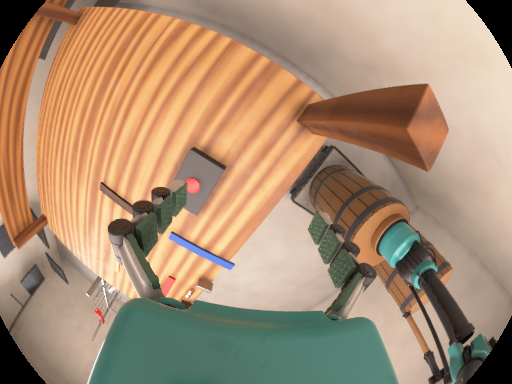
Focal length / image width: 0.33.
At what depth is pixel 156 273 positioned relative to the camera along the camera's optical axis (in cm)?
53.9

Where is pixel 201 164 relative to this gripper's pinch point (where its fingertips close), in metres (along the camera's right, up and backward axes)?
(-0.113, 0.073, -0.204)

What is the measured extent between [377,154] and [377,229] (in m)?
0.957

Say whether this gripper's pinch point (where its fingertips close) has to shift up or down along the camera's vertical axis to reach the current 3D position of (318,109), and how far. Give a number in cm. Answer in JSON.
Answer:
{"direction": "up", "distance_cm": 15.3}

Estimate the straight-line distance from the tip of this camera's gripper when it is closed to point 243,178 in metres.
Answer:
0.256

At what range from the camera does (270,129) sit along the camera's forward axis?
14.04 inches

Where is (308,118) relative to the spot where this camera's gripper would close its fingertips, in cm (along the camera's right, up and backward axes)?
(9.8, 14.5, -12.7)

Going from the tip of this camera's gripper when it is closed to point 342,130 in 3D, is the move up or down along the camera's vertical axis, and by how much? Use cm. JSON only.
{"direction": "up", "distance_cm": 9.1}

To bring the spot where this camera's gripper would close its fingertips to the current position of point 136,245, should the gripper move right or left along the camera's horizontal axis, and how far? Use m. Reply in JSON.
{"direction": "left", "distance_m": 0.050}

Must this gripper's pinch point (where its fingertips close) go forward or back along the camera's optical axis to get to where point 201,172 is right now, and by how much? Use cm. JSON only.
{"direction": "forward", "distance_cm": 21.1}

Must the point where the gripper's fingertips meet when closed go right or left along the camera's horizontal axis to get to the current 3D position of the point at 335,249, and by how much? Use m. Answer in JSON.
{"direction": "right", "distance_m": 0.061}

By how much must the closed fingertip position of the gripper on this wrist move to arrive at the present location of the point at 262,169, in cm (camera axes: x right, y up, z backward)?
(1.9, 6.6, -24.3)

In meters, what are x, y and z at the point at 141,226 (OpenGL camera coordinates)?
(-0.060, -0.018, -0.074)

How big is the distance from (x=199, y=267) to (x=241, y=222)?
24.1 cm

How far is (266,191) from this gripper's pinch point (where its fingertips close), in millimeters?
267

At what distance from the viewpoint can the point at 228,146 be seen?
0.369 meters

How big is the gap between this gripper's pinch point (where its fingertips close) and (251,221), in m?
0.304

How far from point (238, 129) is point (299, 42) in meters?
0.727

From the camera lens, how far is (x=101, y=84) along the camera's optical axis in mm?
273

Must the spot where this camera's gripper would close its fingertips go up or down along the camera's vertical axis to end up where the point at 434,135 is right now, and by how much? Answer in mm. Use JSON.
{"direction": "up", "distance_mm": 57}
